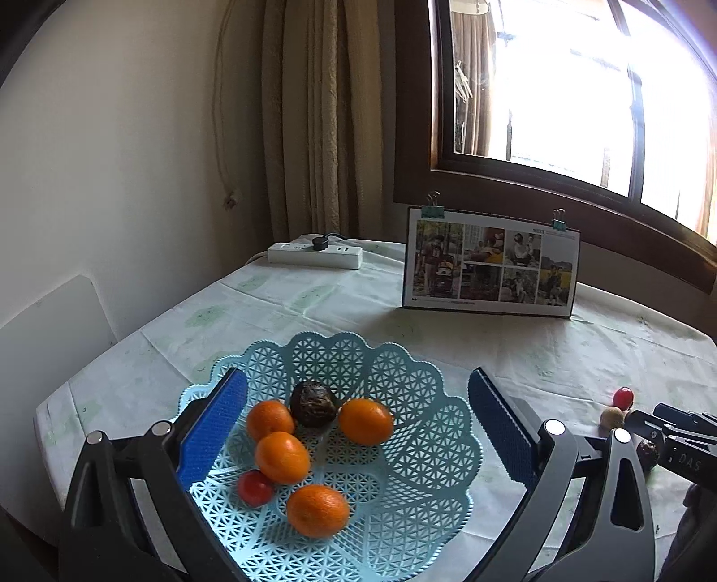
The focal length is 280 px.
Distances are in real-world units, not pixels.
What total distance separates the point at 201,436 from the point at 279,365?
175 millimetres

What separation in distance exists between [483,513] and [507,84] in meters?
1.18

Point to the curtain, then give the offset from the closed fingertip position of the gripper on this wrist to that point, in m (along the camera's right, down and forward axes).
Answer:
(313,121), offset (-0.119, -0.522, 0.531)

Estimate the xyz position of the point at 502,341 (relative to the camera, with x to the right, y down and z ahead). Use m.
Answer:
(0.192, 0.063, 0.321)

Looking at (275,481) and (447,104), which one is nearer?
(275,481)

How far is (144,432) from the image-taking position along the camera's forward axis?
0.18 m

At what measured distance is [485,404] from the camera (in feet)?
0.30

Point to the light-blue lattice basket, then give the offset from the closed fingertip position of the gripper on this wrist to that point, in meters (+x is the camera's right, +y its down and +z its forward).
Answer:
(416, 380), offset (0.050, 0.037, 0.085)

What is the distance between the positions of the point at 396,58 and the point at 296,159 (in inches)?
18.28

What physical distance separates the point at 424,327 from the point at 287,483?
0.26 meters

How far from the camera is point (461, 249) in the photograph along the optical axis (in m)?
0.37

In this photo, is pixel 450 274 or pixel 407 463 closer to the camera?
pixel 407 463

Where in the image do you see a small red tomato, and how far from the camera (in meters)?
[255, 488], 0.145 meters

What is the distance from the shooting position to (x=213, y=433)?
7.6 cm

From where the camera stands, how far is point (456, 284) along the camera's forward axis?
37.8 cm

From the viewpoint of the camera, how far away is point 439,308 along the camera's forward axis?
387 mm

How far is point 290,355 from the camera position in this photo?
24.5cm

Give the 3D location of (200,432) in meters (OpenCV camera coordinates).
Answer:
(-0.049, 0.043, 0.068)

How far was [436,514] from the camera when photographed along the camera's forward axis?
0.402 ft

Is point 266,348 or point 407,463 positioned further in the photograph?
point 266,348
